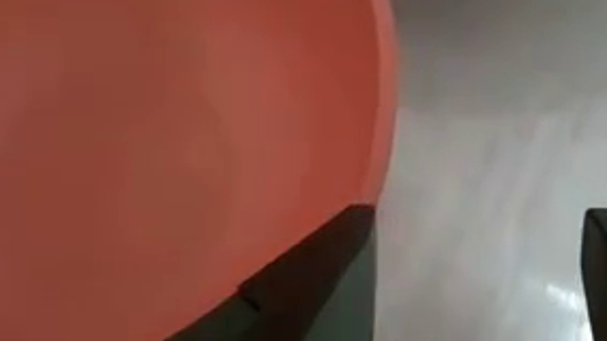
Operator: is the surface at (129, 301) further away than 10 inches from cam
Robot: no
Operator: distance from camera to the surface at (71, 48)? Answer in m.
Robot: Roughly 0.19 meters.
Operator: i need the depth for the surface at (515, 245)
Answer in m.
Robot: 0.20 meters, roughly.
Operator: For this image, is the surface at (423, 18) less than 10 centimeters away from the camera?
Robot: no
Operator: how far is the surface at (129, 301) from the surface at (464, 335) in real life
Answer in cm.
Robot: roughly 9 centimeters
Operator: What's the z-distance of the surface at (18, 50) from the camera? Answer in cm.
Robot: Approximately 19 centimeters.
